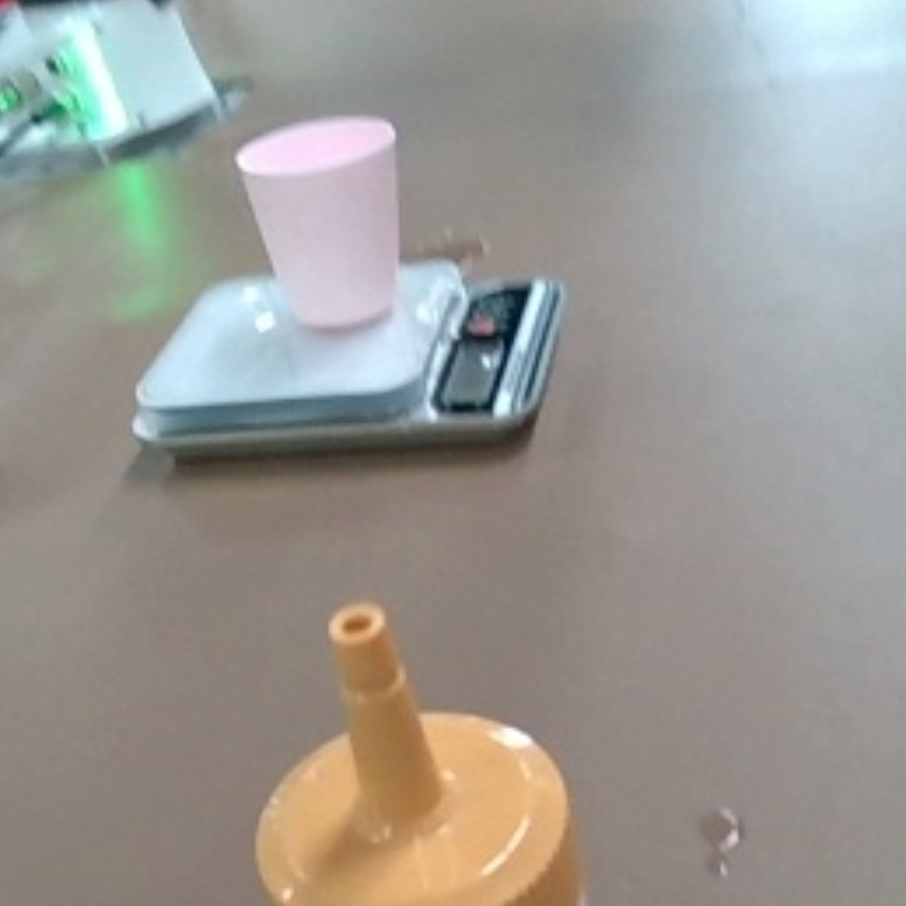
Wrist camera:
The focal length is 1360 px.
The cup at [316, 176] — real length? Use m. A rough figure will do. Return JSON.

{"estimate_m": 0.10}

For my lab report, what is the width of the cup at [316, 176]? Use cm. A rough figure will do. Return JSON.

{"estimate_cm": 7}

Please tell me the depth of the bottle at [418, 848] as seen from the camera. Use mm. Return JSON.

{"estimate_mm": 214}

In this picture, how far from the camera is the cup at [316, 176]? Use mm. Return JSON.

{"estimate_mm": 616}

